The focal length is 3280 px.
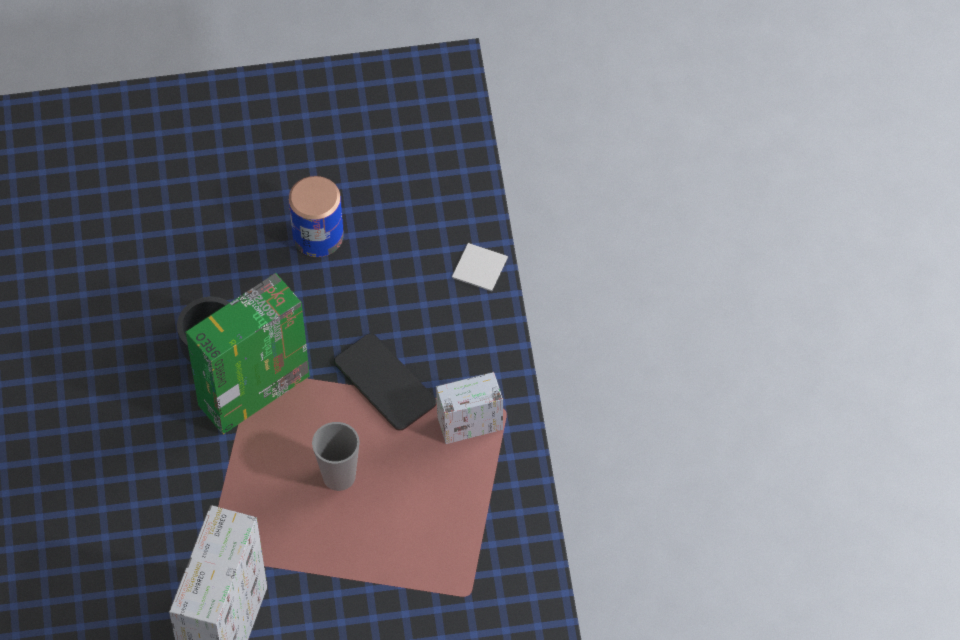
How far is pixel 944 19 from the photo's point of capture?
18.902ft

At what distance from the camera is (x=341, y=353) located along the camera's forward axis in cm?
469.7

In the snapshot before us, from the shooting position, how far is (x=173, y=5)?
19.016 ft

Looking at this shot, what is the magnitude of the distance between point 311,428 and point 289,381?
7.5cm

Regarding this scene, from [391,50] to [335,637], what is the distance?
0.981m

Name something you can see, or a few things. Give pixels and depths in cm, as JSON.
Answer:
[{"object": "phone", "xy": [385, 382], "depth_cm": 467.2}, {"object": "box", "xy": [221, 580], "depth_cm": 429.0}]

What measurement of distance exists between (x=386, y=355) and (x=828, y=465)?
94.8 centimetres

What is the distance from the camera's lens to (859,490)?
5.286m

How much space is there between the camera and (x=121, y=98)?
4939 millimetres

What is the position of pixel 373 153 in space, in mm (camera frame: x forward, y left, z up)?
(4883, 158, 248)

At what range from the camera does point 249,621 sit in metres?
4.457

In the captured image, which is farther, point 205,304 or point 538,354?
point 538,354

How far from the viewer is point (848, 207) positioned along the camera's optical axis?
556.3 centimetres

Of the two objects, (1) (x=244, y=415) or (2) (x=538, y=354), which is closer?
(1) (x=244, y=415)

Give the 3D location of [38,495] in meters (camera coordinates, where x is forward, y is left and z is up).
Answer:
(4.595, 0.618, -0.245)

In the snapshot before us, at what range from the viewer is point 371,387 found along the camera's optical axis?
4.668m

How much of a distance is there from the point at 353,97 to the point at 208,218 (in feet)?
0.982
